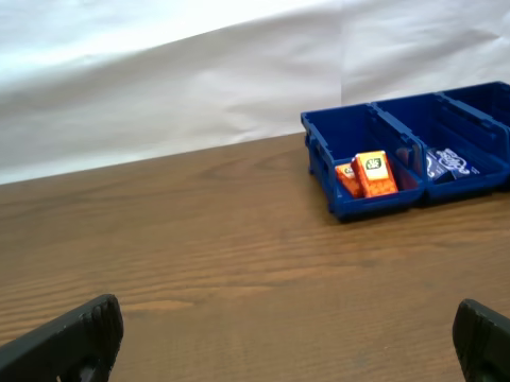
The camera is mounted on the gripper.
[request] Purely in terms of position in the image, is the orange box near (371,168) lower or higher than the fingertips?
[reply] Higher
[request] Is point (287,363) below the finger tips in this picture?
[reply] Yes
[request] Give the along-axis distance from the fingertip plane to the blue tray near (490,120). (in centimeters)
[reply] About 32.5 centimeters
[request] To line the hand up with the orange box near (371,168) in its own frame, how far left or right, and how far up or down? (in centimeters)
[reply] Right 8.4 centimeters, down 7.8 centimeters
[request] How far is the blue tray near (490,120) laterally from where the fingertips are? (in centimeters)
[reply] Right 21.6 centimeters
